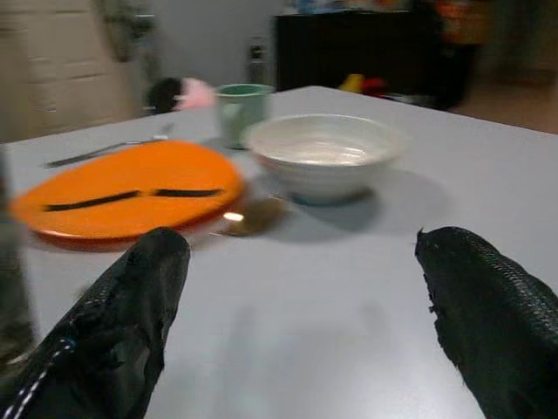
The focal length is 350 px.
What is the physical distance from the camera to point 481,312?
0.233 feet

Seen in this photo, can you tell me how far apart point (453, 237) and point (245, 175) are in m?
0.37

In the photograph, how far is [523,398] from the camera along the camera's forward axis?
0.202ft

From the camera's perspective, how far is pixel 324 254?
305mm

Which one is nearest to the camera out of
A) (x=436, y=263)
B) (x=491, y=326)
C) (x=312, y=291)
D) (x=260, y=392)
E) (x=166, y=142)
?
(x=491, y=326)

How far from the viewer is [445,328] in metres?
0.09

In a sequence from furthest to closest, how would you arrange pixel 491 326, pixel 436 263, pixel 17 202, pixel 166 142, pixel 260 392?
pixel 166 142, pixel 17 202, pixel 260 392, pixel 436 263, pixel 491 326

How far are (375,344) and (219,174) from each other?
262mm

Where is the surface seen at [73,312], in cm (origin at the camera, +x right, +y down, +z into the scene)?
(-3.6, 1.9, 6.2)

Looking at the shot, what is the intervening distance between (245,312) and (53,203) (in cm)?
25.9

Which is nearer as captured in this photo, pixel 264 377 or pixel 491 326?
pixel 491 326

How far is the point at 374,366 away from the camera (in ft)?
0.69

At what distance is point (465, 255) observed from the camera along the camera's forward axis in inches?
3.09

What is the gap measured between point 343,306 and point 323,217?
0.388 ft

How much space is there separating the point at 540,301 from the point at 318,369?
0.17 meters

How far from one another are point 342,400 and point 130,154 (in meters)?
0.40

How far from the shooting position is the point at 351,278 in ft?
0.91

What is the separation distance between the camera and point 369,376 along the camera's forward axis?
20.6 cm

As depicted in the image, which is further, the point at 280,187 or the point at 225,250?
the point at 280,187

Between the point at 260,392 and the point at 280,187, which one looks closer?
the point at 260,392

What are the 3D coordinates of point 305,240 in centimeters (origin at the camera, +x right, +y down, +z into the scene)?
(2.4, 3.1, 32.3)

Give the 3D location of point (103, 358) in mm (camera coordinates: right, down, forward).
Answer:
(-30, 26, 60)

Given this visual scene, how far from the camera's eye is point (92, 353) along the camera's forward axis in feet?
0.19
